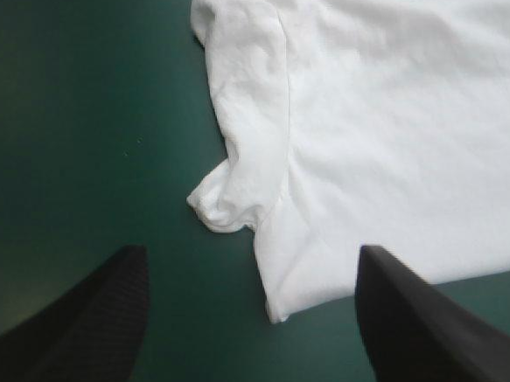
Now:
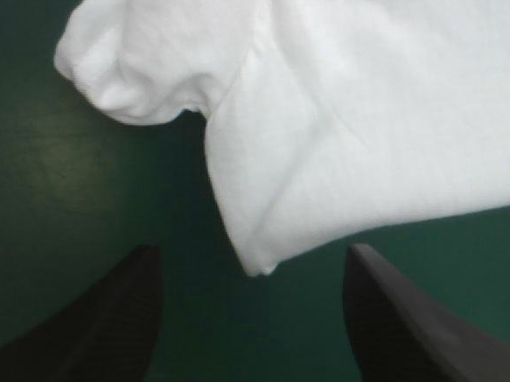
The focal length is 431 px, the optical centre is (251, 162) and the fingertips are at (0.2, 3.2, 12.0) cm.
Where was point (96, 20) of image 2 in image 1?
[213, 180]
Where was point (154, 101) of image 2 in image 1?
[233, 217]
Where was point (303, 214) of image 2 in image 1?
[302, 284]
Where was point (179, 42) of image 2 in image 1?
[249, 190]
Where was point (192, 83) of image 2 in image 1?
[252, 210]
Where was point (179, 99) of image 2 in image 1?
[244, 218]
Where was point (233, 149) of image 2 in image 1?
[268, 244]
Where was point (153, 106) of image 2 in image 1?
[232, 219]
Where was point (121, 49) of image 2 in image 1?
[221, 193]
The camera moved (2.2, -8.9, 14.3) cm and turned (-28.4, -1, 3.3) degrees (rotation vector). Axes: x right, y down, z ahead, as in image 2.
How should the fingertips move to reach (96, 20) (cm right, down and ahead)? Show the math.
Same point in image 1: (213, 180)
Lens distortion: small
Without the rotation = (213, 180) rotated by (28.4, 1, -3.3) degrees = (211, -46)
Parallax in x = 211 - 96 = 115 px
Pixels from centre = 211 - 251 = -40 px
Depth = (focal length * move right - pixels from centre * move ahead) / parallax = (431 * 2.2 - (-40) * 14.3) / 115 = (948.2 - (-572)) / 115 = 1520.2 / 115 = 13.2 cm
Right of the camera = (x - centre x) * depth / focal length = (96 - 251) * 13.2 / 431 = -4.7 cm
Down from the camera = (y - centre y) * depth / focal length = (20 - 162) * 13.2 / 431 = -4.3 cm
From the fingertips = (right, down, depth) - fingertips = (-4.7, -4.3, 13.2) - (0.2, 3.2, 12.0) = (-4.9, -7.5, 1.2) cm
Between the fingers? no
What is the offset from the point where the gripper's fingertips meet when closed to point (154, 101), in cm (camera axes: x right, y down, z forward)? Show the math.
Same point in image 1: (233, 217)
Lens distortion: small
Without the rotation = (233, 217) rotated by (28.4, 1, -3.3) degrees = (237, -4)
Parallax in y = -4 - 101 = -105 px
Pixels from centre = -4 - 162 = -166 px
Depth = (focal length * move down - pixels from centre * move ahead) / parallax = (431 * (-8.9) - (-166) * 14.3) / (-105) = (-3835.9 - (-2373.8)) / (-105) = -1462.1 / (-105) = 13.9 cm
Right of the camera = (x - centre x) * depth / focal length = (154 - 251) * 13.9 / 431 = -3.1 cm
Down from the camera = (y - centre y) * depth / focal length = (101 - 162) * 13.9 / 431 = -2.0 cm
From the fingertips = (right, down, depth) - fingertips = (-3.1, -2.0, 13.9) - (0.2, 3.2, 12.0) = (-3.3, -5.2, 1.9) cm
Between the fingers? no
